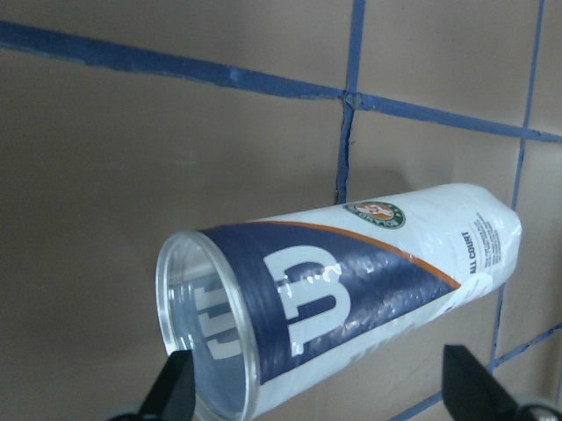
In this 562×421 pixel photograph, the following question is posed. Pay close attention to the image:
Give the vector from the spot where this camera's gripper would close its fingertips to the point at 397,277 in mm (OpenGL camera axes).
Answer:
(35, 30, -9)

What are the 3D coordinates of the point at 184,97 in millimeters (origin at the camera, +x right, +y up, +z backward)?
(-44, 49, -179)

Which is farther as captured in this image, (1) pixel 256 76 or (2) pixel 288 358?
(1) pixel 256 76

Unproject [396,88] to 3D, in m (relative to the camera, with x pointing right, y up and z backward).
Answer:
(0.073, 0.079, -0.264)

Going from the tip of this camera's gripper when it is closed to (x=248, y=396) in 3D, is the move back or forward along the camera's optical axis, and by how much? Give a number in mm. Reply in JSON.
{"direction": "back", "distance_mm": 30}

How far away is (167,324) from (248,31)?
0.140m

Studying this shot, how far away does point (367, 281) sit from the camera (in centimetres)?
15.9

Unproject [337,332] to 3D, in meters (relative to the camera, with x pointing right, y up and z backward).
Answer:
(0.019, -0.045, -0.147)

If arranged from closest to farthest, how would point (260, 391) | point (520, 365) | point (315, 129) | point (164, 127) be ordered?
point (260, 391)
point (164, 127)
point (315, 129)
point (520, 365)

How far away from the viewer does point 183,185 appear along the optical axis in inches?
7.27

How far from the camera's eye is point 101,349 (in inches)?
6.80

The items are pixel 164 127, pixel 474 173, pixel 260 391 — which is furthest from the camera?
pixel 474 173

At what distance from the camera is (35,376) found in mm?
159

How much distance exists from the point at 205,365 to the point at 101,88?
0.116 m

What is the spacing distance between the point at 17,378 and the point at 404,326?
15.7cm

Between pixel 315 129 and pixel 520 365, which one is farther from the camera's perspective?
pixel 520 365

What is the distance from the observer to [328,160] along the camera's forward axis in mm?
237

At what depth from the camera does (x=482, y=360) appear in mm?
405

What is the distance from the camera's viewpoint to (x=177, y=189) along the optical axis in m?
0.183

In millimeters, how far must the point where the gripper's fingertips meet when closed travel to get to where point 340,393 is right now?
135

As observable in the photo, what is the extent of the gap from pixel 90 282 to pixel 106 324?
21mm

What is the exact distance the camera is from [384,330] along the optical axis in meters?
0.166

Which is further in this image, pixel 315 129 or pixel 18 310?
pixel 315 129

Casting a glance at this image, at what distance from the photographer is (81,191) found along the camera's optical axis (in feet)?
0.522

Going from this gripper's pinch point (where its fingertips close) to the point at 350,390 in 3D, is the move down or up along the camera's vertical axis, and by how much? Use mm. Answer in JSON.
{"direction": "down", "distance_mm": 67}

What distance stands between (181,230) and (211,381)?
6.8 centimetres

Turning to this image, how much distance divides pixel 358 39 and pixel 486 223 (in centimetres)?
12.7
